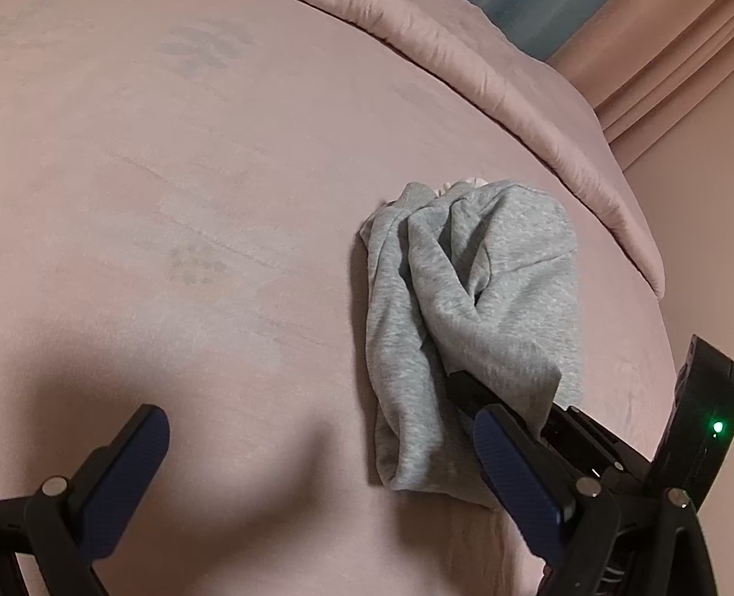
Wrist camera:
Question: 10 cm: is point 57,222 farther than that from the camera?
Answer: Yes

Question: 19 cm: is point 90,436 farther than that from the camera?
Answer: No

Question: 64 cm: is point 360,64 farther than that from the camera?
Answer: No

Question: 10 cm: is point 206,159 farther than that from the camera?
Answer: Yes

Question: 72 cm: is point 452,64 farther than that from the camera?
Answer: No

